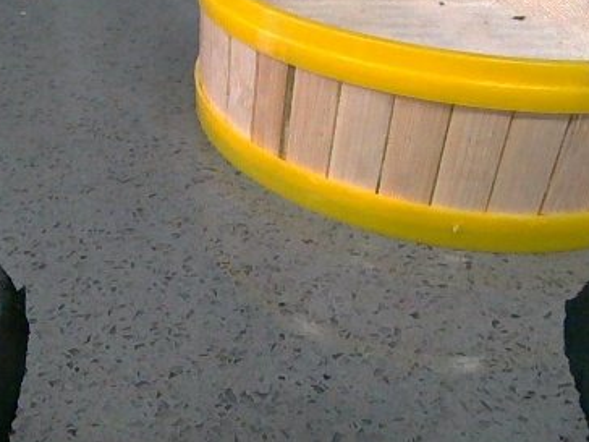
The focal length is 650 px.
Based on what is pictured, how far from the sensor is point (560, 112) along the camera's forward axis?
19.8 cm

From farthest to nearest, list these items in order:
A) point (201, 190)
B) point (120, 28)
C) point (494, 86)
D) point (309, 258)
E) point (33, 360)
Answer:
1. point (120, 28)
2. point (201, 190)
3. point (309, 258)
4. point (494, 86)
5. point (33, 360)

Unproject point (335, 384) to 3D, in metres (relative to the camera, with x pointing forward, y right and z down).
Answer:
(0.173, 0.010, 0.042)

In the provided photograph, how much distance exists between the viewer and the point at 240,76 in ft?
0.77

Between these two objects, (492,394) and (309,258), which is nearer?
(492,394)

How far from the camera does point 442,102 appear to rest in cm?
19.8

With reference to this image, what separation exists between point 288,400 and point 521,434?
58 mm

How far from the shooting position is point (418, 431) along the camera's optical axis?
16.4 cm

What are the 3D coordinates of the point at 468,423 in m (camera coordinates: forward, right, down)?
(0.168, 0.043, 0.050)

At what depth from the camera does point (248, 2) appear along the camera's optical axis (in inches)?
8.69

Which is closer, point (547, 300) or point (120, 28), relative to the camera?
point (547, 300)

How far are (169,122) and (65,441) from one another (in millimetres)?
164

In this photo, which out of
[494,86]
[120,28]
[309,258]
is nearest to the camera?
[494,86]

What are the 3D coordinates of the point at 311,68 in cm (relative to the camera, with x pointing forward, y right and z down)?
(20.8, 0.5, -4.9)

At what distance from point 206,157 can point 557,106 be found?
131 mm

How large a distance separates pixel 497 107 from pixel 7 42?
27.5cm

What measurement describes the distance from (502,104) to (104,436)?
0.468 feet

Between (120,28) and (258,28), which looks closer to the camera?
(258,28)

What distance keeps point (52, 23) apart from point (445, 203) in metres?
0.28

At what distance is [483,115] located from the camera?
0.20m

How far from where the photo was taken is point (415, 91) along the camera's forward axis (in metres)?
0.20

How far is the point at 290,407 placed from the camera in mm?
166

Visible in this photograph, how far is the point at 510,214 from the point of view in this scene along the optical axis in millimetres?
219
